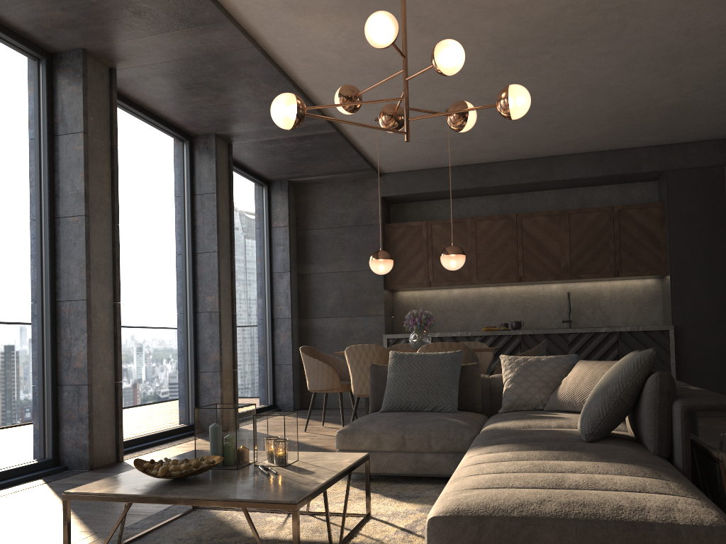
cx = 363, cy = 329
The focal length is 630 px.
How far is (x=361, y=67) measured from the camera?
502cm

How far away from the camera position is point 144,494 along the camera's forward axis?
2.23 meters

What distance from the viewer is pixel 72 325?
4.45 metres

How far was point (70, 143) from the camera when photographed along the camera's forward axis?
448 cm

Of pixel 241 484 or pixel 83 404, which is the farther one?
pixel 83 404

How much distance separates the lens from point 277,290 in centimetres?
816

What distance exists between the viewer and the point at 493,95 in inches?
224

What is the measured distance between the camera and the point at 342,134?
657cm

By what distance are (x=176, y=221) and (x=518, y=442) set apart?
443 cm

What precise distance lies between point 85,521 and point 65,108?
3003 millimetres

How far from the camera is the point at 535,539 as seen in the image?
5.71ft

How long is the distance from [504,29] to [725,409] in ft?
10.6

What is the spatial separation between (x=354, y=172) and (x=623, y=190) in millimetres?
3367

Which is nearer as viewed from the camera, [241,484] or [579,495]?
[579,495]

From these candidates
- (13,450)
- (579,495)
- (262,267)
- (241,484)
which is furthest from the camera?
(262,267)

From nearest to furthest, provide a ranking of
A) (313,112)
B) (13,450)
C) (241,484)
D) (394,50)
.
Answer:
(241,484)
(13,450)
(394,50)
(313,112)

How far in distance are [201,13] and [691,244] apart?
19.0 ft

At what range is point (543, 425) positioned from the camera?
11.4ft

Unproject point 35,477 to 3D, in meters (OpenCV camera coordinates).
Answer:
(-2.17, 0.99, 4.15)

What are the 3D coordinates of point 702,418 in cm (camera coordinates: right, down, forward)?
(341, 89, 628)

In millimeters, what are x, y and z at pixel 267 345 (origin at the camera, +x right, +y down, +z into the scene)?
(-1232, 207, 8092)

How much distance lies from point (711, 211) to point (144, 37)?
6151 mm
